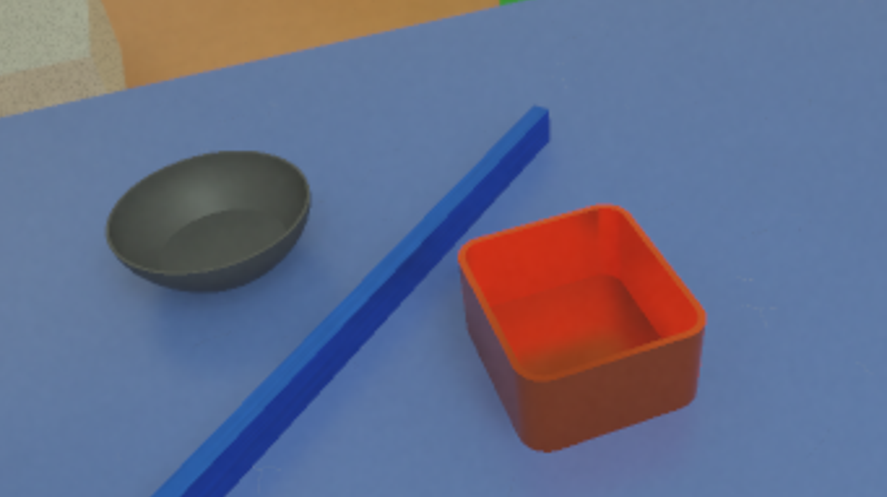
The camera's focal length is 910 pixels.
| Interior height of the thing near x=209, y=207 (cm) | 2 cm |
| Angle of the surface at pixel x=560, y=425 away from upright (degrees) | 0 degrees |
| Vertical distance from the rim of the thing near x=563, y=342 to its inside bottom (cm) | 3 cm |
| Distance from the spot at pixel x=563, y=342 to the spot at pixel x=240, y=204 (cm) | 16 cm |
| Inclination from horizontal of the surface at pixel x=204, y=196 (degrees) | 50 degrees |
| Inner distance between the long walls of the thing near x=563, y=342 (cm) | 6 cm |
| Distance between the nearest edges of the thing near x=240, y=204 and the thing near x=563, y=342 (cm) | 7 cm |
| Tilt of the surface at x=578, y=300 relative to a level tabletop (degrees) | 0 degrees |
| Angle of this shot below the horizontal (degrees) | 39 degrees |
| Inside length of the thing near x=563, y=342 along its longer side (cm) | 7 cm |
